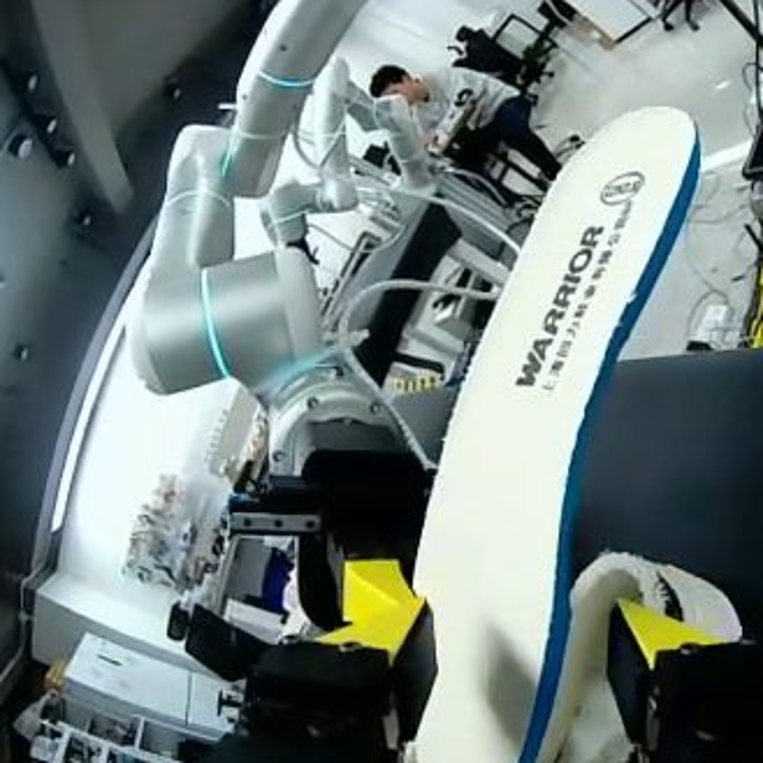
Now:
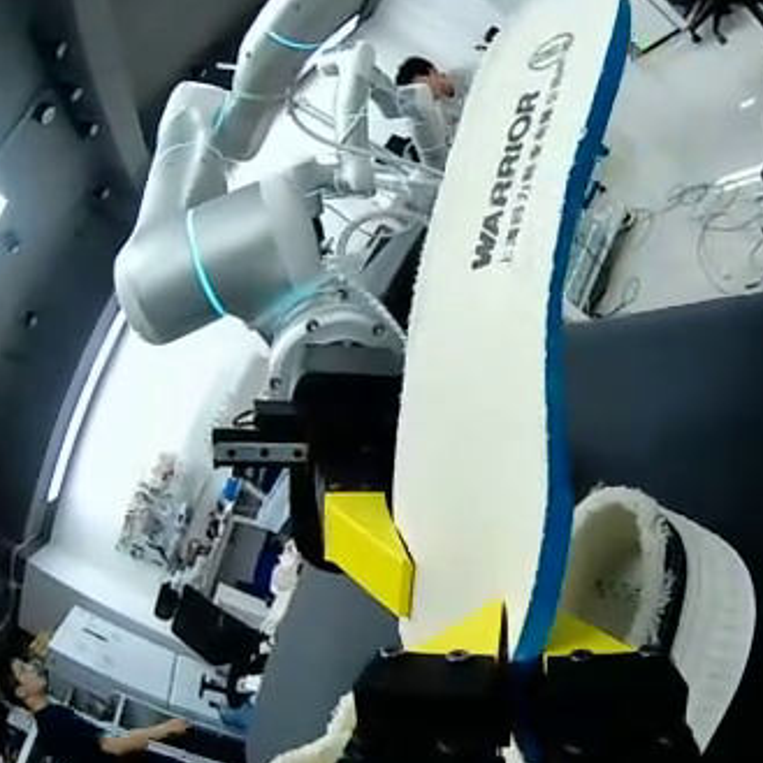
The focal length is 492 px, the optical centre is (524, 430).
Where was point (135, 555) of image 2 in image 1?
[142, 577]
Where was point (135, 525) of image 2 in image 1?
[141, 547]
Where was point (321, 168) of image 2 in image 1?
[303, 189]
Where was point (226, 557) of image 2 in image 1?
[233, 573]
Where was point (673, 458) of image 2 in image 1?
[670, 509]
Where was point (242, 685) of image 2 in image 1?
hidden
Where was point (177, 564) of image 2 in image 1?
[185, 583]
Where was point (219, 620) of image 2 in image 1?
[231, 636]
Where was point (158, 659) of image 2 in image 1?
[174, 680]
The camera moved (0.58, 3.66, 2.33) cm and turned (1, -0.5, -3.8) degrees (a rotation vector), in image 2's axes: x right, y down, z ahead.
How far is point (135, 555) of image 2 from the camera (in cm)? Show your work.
In image 1: (142, 577)
Lens distortion: too large to triangulate
Depth by eye ≈ 335.7 cm
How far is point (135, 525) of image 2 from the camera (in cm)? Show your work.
In image 1: (141, 547)
Lens distortion: too large to triangulate
Depth by eye ≈ 334.4 cm
